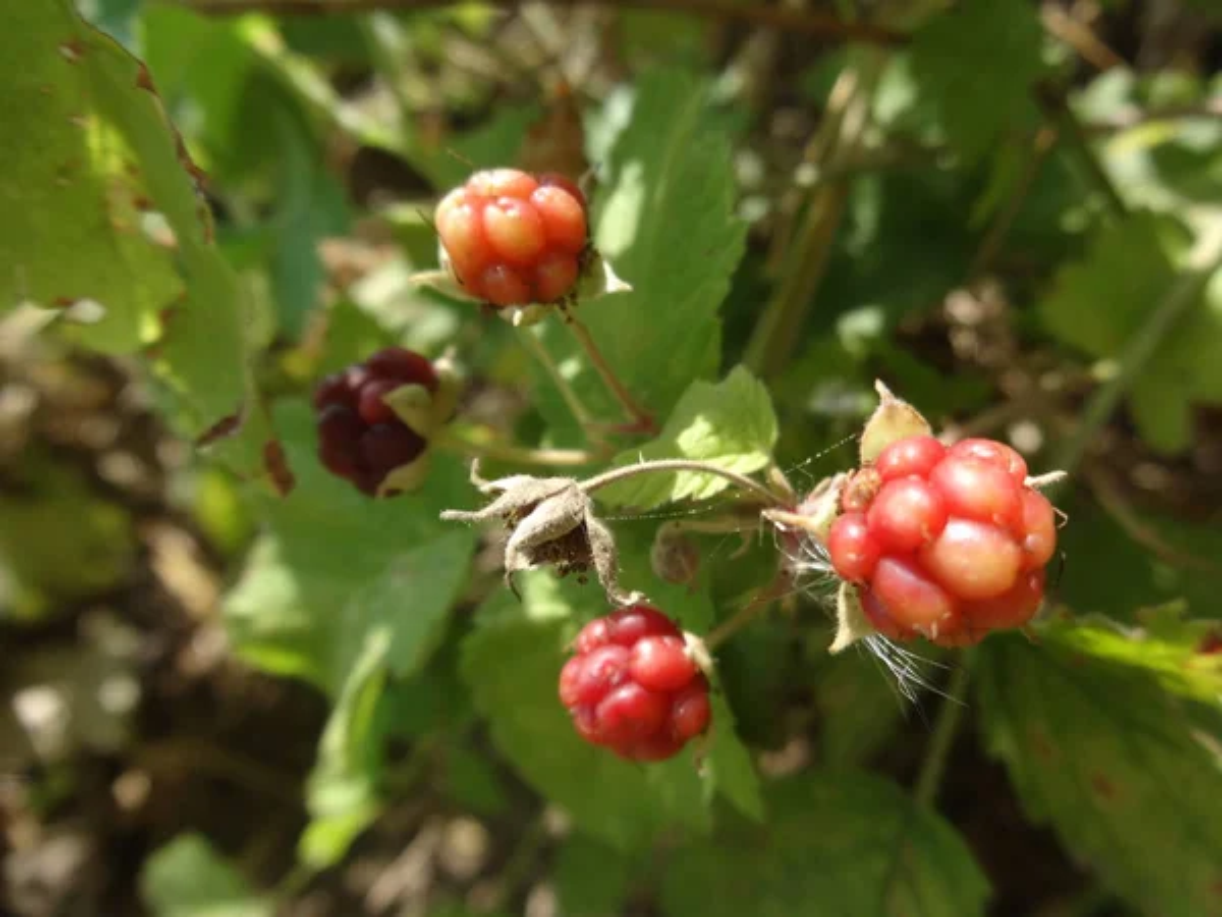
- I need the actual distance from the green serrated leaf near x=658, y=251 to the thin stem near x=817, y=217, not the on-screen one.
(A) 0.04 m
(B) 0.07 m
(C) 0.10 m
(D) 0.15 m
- A
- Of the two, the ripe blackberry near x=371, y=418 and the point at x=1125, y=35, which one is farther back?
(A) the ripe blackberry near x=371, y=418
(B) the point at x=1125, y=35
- B
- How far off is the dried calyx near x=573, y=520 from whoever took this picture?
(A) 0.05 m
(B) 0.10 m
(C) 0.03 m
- B
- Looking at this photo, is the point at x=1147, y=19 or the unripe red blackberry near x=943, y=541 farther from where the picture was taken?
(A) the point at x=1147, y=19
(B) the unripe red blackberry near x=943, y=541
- A
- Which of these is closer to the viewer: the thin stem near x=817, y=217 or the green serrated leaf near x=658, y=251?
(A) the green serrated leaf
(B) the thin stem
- A
